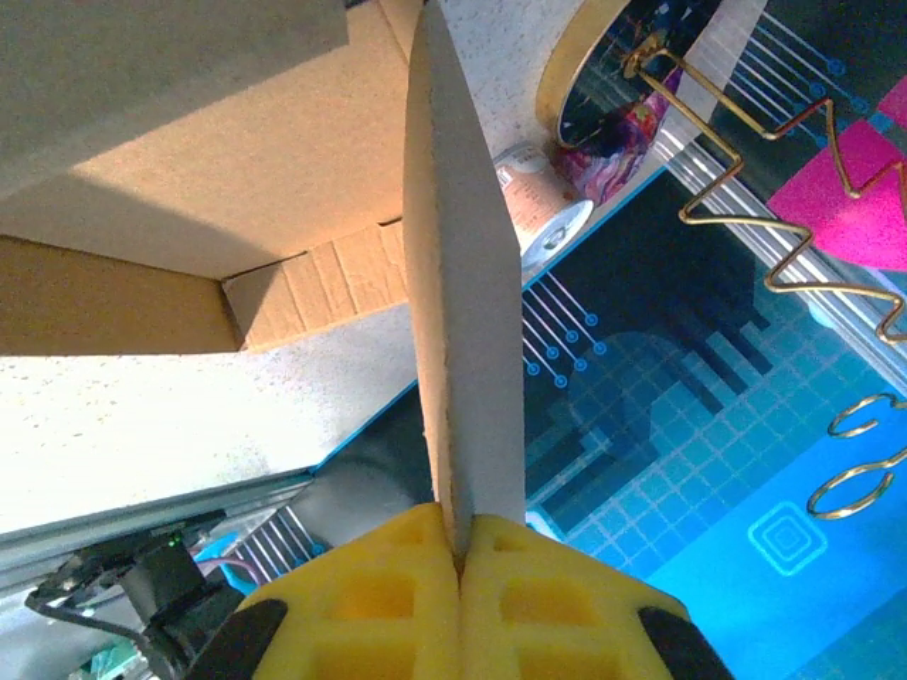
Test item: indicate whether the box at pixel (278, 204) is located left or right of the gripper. left
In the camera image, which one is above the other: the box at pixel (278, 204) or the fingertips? the box at pixel (278, 204)
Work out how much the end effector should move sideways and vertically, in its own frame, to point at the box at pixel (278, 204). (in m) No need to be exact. left 0.07 meters, then up 0.02 meters
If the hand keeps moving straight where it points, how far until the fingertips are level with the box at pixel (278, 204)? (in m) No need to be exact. around 0.15 meters
